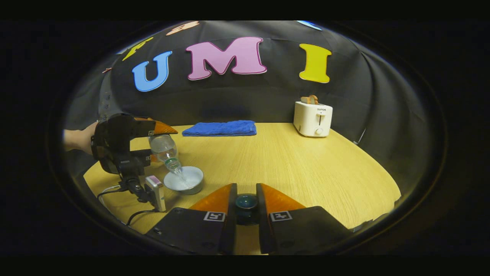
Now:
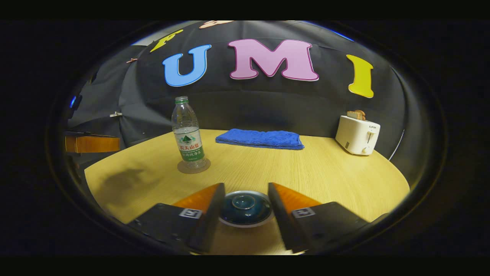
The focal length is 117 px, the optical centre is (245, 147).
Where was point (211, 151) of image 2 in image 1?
[178, 145]
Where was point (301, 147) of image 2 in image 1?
[254, 133]
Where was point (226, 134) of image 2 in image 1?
[191, 128]
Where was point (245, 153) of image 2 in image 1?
[203, 143]
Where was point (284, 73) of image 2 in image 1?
[233, 69]
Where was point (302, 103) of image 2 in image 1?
[254, 93]
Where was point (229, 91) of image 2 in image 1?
[190, 91]
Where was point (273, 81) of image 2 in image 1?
[225, 78]
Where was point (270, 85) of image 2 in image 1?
[223, 81]
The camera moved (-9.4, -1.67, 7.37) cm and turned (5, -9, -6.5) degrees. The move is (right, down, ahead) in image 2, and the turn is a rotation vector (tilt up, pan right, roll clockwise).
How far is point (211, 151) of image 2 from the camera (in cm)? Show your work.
Same point in image 1: (178, 145)
Lens distortion: too large to triangulate
Estimated depth ≈ 37.5 cm
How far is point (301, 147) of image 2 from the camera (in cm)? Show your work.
Same point in image 1: (254, 133)
Lens distortion: too large to triangulate
Estimated depth ≈ 38.3 cm
